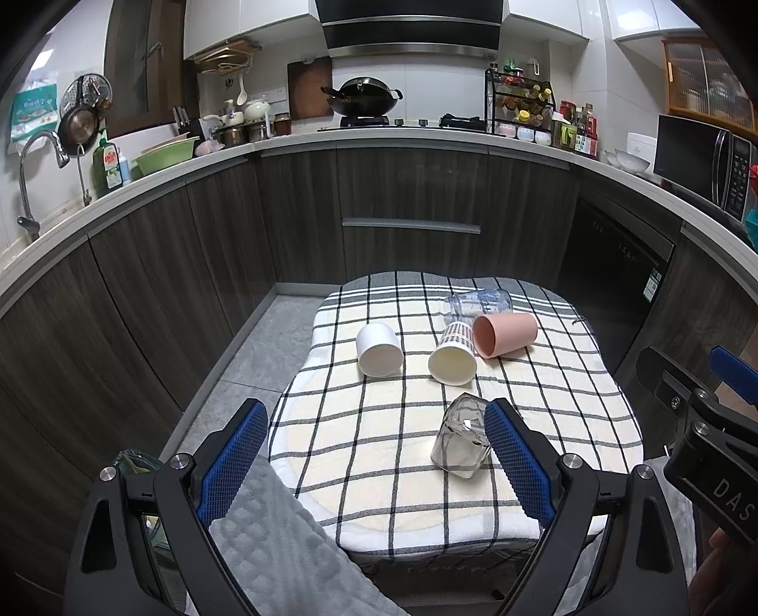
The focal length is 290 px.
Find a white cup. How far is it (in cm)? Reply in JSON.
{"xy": [380, 354], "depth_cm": 42.5}
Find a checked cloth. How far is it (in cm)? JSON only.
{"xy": [351, 441], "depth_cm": 36.4}
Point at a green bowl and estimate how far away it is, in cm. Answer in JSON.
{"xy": [169, 155], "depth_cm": 84.7}
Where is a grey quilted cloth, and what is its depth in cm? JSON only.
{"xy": [283, 559], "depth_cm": 20.8}
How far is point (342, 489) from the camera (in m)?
0.309
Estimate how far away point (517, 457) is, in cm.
8.1
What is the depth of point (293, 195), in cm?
117.1
